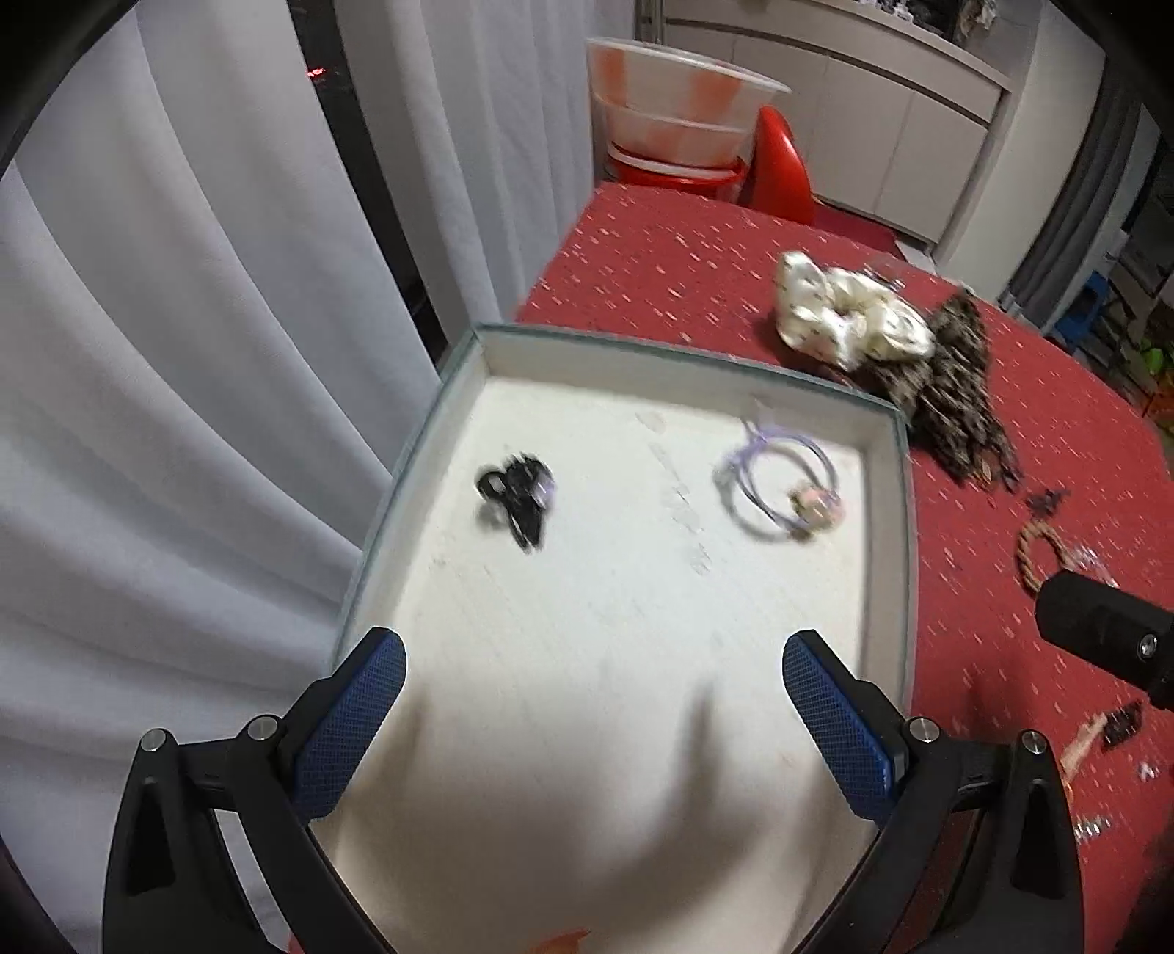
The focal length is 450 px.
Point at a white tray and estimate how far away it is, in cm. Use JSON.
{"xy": [593, 750], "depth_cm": 15.5}
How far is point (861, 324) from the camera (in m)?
0.20
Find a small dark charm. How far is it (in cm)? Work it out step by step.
Pixel: (523, 488)
Edge pixels: (505, 514), (552, 478)
Apparent size = √((552 - 505)² + (514 - 478)²) = 59 px
Actual size ≈ 2.4 cm
Distance from the camera = focal length × actual size / apparent size = 450 × 2.4 / 59 = 18.3 cm
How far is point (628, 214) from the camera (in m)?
0.30
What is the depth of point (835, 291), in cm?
21.5
